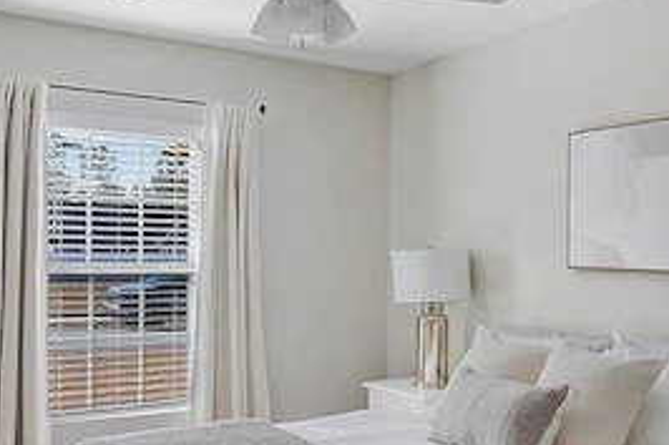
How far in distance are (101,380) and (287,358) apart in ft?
3.34

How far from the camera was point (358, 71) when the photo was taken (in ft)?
16.4

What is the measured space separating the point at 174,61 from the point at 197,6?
2.24 feet

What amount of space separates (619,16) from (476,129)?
3.48 ft

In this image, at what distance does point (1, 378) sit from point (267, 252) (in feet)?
4.97

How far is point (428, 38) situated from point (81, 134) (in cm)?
184

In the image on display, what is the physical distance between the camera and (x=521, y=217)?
13.4ft

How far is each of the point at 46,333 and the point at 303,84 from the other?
77.2 inches

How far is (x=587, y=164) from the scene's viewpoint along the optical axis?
364 centimetres

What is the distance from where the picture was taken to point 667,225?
10.7 ft

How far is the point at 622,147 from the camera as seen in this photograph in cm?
347

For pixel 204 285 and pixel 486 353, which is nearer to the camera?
pixel 486 353

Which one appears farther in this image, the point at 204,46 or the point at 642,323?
the point at 204,46

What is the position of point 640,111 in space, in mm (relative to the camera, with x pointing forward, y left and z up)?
(3443, -1314, 472)

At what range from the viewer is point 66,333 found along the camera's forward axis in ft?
13.8

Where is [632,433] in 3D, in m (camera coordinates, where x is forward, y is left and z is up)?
(2.76, -1.04, -0.73)

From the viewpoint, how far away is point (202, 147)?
4498 millimetres

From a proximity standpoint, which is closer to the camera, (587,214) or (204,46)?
(587,214)

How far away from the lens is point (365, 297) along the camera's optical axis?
4.98 metres

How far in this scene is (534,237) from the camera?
4.00 m

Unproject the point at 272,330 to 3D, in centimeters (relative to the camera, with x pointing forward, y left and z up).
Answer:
(467, 34, -62)
